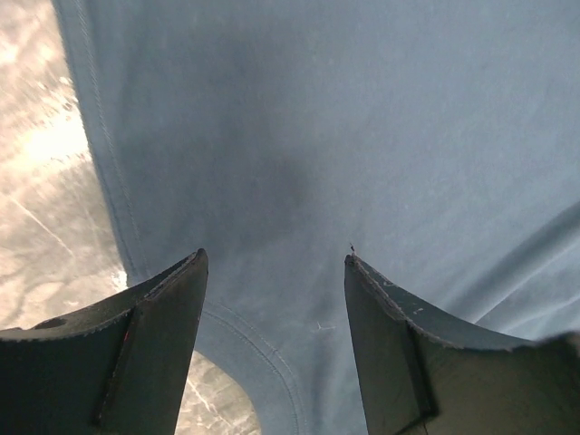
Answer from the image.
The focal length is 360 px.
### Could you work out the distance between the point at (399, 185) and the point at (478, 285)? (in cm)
Roughly 11.2 cm.

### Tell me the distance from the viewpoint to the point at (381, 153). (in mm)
Depth: 201 mm.

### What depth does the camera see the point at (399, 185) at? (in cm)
Somewhere near 21.1 cm.

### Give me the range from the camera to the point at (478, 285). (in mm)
259 mm or so.

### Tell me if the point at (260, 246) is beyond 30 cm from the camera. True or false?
False.

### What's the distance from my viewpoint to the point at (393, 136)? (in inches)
Estimated at 7.9 in.

